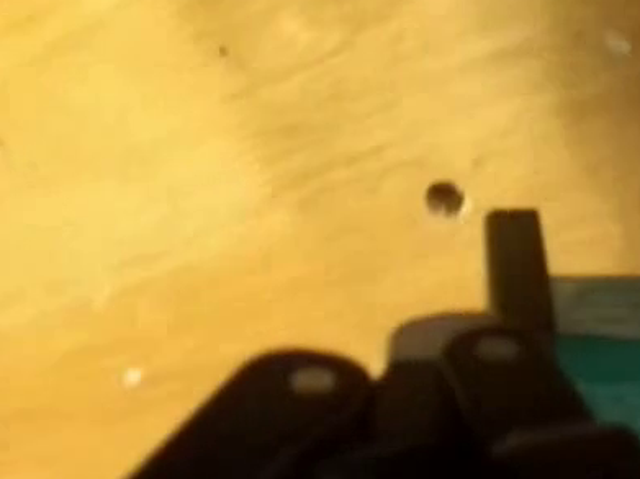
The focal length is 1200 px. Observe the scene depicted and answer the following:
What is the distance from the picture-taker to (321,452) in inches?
4.32

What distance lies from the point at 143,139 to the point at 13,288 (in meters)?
0.060

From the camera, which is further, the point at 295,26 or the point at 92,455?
the point at 92,455

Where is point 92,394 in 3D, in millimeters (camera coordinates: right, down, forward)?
(-60, 41, 335)

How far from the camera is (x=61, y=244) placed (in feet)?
1.035

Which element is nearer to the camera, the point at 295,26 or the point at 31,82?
the point at 295,26

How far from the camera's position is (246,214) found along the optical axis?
11.62 inches

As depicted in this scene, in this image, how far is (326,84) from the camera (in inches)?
10.75

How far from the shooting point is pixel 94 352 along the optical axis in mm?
327

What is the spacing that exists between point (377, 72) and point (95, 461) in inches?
5.69

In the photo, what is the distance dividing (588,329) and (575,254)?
12.2 cm

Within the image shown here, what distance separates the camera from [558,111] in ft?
0.849

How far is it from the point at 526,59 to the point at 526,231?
0.362 ft

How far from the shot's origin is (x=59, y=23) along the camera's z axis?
287mm

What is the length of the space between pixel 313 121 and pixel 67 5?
0.204 feet

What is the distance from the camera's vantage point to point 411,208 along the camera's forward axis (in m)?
0.281

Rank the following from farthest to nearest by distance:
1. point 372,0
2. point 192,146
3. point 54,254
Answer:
1. point 54,254
2. point 192,146
3. point 372,0

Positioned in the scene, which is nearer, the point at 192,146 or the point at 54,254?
the point at 192,146

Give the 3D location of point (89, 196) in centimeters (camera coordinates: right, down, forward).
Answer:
(-5.6, -1.1, 30.6)

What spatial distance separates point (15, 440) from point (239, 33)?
143 mm

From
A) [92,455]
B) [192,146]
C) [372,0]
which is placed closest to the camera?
[372,0]

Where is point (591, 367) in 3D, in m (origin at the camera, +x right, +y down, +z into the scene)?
(0.035, 0.017, 0.153)

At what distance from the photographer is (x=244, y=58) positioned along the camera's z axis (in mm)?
276
